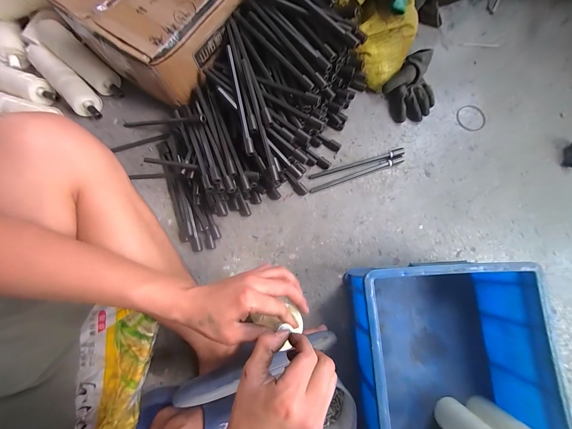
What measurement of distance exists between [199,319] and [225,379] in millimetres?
176

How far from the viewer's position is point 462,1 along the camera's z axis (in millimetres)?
693

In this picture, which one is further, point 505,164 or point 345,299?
point 505,164

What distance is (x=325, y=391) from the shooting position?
239 millimetres

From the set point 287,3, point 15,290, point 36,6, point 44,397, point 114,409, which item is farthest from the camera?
point 36,6

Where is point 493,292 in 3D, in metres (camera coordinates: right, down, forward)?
(0.405, 0.153, 0.474)

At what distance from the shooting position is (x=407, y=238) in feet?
1.829

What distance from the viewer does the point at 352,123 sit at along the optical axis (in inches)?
23.98

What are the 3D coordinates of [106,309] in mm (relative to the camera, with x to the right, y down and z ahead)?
(-303, 161, 410)

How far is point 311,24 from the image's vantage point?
18.82 inches

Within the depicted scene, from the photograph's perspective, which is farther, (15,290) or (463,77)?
(463,77)

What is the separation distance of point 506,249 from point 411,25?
0.572 meters

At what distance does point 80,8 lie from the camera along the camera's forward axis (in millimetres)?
438

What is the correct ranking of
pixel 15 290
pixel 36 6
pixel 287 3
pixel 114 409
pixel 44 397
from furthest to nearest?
pixel 36 6, pixel 287 3, pixel 114 409, pixel 44 397, pixel 15 290

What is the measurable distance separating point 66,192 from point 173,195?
0.254m

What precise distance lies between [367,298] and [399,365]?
22.3 cm

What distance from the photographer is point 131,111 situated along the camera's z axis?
59.8 cm

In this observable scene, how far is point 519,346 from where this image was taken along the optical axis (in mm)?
427

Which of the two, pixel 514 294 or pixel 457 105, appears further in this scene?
pixel 457 105

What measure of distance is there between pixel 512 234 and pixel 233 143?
66.9 cm

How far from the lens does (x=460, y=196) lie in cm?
57.5

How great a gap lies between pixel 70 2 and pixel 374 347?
2.608 ft

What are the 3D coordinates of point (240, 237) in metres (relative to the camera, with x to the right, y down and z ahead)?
(-0.104, 0.053, 0.550)
